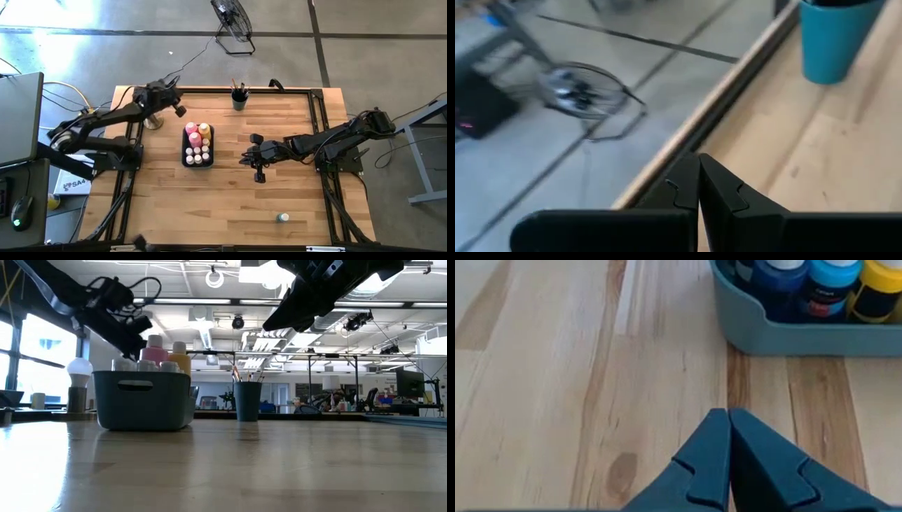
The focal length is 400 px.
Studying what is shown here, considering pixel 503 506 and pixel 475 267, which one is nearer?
pixel 503 506

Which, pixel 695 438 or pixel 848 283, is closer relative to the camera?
pixel 695 438

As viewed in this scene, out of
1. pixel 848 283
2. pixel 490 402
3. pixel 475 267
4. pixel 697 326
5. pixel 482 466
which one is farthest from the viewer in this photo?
pixel 475 267

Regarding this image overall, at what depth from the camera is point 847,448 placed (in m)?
0.256

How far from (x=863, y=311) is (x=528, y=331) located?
0.246 metres

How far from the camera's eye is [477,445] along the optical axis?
26.5 centimetres

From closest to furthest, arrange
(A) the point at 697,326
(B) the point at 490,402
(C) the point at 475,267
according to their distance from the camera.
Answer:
(B) the point at 490,402 → (A) the point at 697,326 → (C) the point at 475,267

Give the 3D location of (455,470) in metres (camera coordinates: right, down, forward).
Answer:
(-0.140, 0.052, 0.257)

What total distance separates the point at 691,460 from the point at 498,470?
21.8cm

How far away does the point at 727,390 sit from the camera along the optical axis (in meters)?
0.280

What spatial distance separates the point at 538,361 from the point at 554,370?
16 millimetres

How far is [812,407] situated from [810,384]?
19 mm

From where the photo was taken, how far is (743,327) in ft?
0.860

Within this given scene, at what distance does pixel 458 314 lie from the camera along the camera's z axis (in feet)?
1.046

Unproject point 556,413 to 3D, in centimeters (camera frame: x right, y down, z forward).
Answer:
(-8.2, 1.8, 27.5)

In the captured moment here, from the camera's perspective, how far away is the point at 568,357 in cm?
29.7

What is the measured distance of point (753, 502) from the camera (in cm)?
7.9

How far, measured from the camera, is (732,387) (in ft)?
0.921

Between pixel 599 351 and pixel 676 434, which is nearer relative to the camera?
pixel 676 434

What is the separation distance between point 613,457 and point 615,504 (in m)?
0.029

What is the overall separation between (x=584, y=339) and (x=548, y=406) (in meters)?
0.060

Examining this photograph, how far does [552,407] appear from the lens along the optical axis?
277 mm

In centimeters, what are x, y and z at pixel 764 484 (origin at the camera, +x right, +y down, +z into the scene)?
(1.5, 1.7, 7.0)
